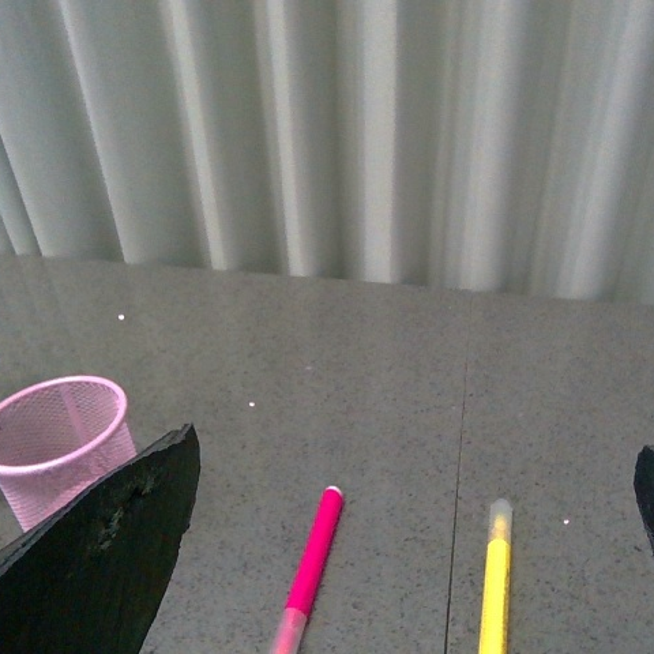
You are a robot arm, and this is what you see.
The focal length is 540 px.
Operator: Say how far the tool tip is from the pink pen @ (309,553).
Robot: 283 millimetres
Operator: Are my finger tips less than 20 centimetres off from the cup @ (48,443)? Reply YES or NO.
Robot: NO
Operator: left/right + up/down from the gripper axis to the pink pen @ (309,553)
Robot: 51 millimetres to the left and 230 millimetres down
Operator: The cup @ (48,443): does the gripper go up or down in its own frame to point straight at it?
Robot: down
